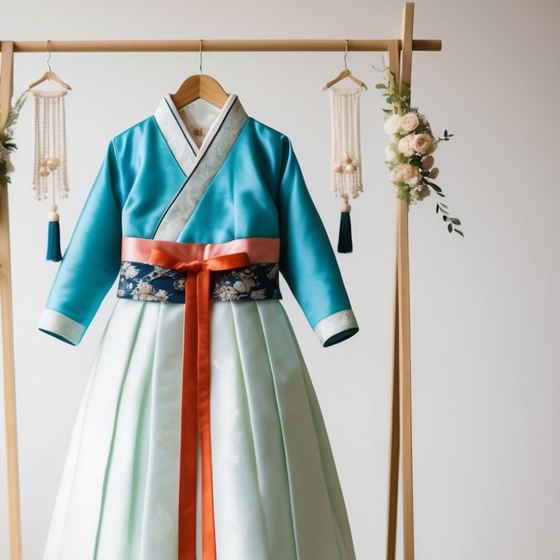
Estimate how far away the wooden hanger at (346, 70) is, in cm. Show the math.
Opposite edges: (348, 40), (324, 91)
True size ≈ 13.4 cm
Apparent size = √((348 - 324)² + (91 - 40)²) = 56 px
Focal length ≈ 1050 px
Depth = focal length × true size / apparent size = 1050 × 13.4 / 56 = 251.2 cm
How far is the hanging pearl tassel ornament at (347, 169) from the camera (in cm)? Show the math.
Opposite edges: (345, 88), (348, 253)
True size ≈ 39.1 cm
Apparent size = √((348 - 345)² + (253 - 88)²) = 165 px
Depth = focal length × true size / apparent size = 1050 × 39.1 / 165 = 248.8 cm
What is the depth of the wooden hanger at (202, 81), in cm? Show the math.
Opposite edges: (202, 40), (179, 111)
True size ≈ 17.7 cm
Apparent size = √((202 - 179)² + (111 - 40)²) = 75 px
Depth = focal length × true size / apparent size = 1050 × 17.7 / 75 = 247.8 cm
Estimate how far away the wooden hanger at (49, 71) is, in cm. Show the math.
Opposite edges: (46, 40), (68, 91)
True size ≈ 13.2 cm
Apparent size = √((68 - 46)² + (91 - 40)²) = 56 px
Depth = focal length × true size / apparent size = 1050 × 13.2 / 56 = 247.5 cm
